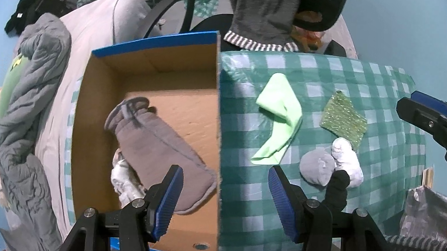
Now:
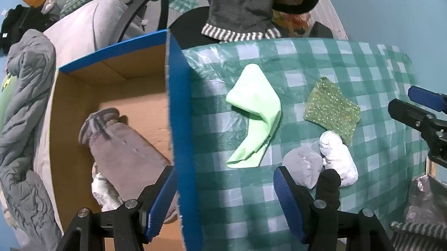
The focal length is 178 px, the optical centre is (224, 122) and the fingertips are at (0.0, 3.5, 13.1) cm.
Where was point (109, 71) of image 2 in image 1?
[143, 62]
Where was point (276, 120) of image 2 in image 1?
[297, 124]
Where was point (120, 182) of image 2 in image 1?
[146, 170]
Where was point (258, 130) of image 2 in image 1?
[282, 132]
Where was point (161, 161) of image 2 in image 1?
[190, 153]
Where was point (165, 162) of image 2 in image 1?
[194, 153]
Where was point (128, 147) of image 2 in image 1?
[159, 136]
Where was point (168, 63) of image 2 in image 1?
[219, 61]
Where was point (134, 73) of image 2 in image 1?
[168, 67]
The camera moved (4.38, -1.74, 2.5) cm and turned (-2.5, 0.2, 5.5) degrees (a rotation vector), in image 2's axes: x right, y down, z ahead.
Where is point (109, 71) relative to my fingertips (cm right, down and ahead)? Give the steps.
Match in image 1: (143, 62)
Lens distortion: too large to triangulate
Depth by eye ≈ 24.3 cm
Right of the camera ≈ -19.4 cm
Down from the camera ≈ -8.5 cm
Offset = (right, down, depth) - fingertips = (-19.4, -8.5, 24.3) - (0.0, 3.5, 13.1) = (-19.4, -12.0, 11.2) cm
Between the fingers? no
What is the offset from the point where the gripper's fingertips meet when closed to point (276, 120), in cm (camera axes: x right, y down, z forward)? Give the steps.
Match in image 1: (297, 124)
Lens distortion: too large to triangulate
Depth by eye ≈ 24.9 cm
Right of the camera = (x - centre x) · depth / focal length = (276 - 224) · 24.9 / 178 = 7.3 cm
Down from the camera = (y - centre y) · depth / focal length = (120 - 122) · 24.9 / 178 = -0.3 cm
Offset = (right, down, depth) - fingertips = (7.3, -0.3, 24.9) - (0.0, 3.5, 13.1) = (7.3, -3.8, 11.8) cm
Between the fingers? no
